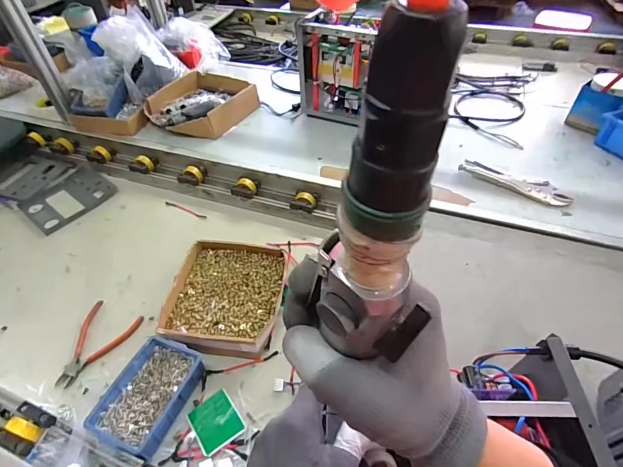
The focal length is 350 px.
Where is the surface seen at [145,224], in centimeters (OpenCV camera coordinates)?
(-38.2, -2.1, 80.6)

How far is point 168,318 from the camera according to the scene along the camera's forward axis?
24.08 inches

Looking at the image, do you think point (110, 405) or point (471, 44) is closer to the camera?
point (110, 405)

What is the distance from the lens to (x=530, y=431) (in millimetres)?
321

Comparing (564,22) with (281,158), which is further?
(564,22)

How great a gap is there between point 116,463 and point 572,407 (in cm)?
52.9

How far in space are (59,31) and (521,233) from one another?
2072 mm

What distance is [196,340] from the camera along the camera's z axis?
0.585 meters

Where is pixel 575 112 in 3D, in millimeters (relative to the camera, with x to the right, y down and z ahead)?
(653, -300, 868)

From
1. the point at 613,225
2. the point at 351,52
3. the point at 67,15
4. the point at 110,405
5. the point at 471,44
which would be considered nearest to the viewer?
the point at 110,405

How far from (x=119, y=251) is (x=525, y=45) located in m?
1.608

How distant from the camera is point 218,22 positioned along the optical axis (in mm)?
1622

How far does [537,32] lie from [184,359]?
66.37 inches

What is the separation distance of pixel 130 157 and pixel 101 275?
1.185ft

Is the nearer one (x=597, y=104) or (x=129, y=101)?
(x=597, y=104)

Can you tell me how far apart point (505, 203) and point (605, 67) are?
1068mm

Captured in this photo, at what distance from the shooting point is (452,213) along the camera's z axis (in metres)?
0.697

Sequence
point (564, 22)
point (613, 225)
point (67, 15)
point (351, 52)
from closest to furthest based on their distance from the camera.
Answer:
point (613, 225) → point (351, 52) → point (67, 15) → point (564, 22)

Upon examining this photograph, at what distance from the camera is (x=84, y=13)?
3.904ft

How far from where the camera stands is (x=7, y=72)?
107.0cm

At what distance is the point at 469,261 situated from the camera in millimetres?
617

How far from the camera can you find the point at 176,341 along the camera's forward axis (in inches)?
22.28

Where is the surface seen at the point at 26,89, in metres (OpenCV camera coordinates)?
(-0.903, -0.456, 1.114)
